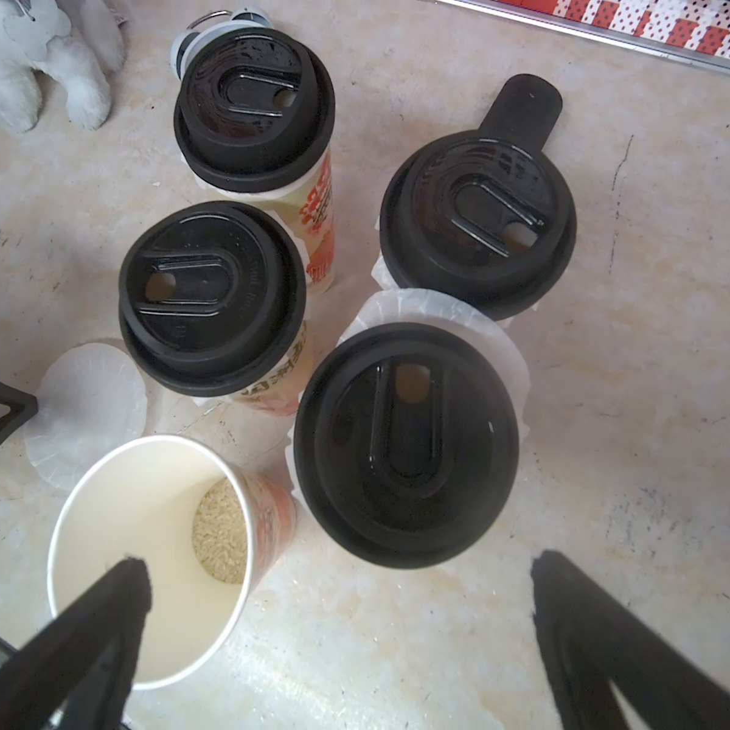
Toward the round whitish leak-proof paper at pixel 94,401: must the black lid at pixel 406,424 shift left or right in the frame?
Left.
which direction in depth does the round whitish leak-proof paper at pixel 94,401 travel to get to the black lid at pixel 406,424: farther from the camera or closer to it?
Closer.
